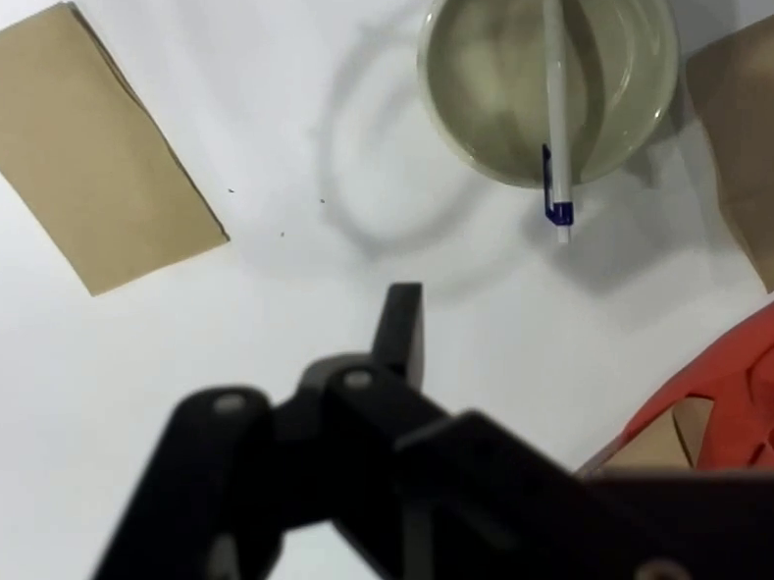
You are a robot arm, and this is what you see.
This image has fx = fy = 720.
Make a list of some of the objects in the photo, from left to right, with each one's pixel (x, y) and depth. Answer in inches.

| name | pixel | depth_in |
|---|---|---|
| brown paper piece | [659, 446] | 21.0 |
| brown paper piece | [692, 415] | 20.5 |

